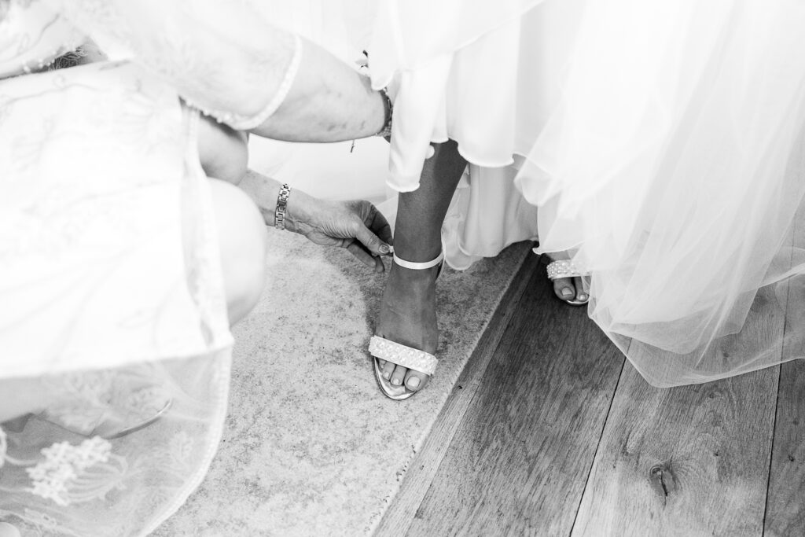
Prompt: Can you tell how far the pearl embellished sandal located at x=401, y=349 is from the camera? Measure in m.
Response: 1.030 m.

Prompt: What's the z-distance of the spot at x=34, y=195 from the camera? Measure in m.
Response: 0.673 m.

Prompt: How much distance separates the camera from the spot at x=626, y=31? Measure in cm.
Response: 75.9 cm.

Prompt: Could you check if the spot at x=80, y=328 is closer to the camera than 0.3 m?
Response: Nope.

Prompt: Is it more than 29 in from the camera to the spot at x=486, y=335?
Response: Yep.

